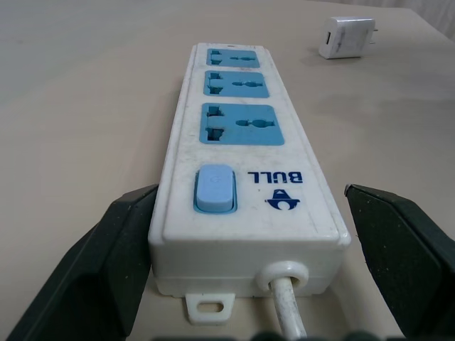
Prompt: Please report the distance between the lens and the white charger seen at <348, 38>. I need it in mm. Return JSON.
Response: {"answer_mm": 279}

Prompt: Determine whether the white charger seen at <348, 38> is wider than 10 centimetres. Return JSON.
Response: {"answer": false}

